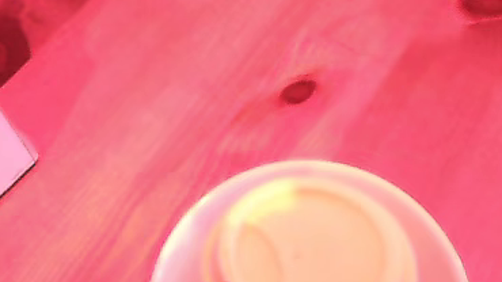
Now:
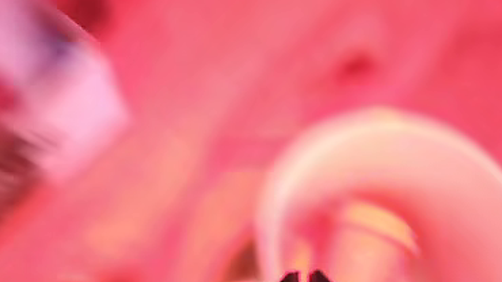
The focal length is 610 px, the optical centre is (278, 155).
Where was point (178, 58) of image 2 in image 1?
[100, 92]
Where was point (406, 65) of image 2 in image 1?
[354, 89]
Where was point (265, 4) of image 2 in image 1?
[198, 27]
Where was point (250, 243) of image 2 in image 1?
out of view
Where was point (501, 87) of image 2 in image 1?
[459, 108]
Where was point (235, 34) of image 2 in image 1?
[165, 62]
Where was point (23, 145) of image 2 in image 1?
out of view
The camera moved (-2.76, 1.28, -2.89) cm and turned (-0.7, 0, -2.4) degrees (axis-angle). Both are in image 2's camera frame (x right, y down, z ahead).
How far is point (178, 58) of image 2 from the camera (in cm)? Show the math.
Same point in image 1: (100, 92)
Lens distortion: small
Without the rotation = (100, 92) rotated by (0.7, 0, 2.4) degrees = (103, 77)
Shift in x = 103 - 178 = -75 px
Pixels from centre = 103 - 278 = -175 px
Depth = (focal length · move right - pixels from centre · move ahead) / shift = (610 · (-2.76) - (-175) · (-2.89)) / (-75) = (-1683.6 - 505.75) / (-75) = -2189.35 / (-75) = 29.2 cm
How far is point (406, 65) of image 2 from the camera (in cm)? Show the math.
Same point in image 1: (354, 89)
Lens distortion: small
Without the rotation = (354, 89) rotated by (0.7, 0, 2.4) degrees = (357, 85)
Shift in x = 357 - 406 = -49 px
Pixels from centre = 357 - 278 = 79 px
Depth = (focal length · move right - pixels from centre · move ahead) / shift = (610 · (-2.76) - 79 · (-2.89)) / (-49) = (-1683.6 - (-228.31)) / (-49) = -1455.29 / (-49) = 29.7 cm
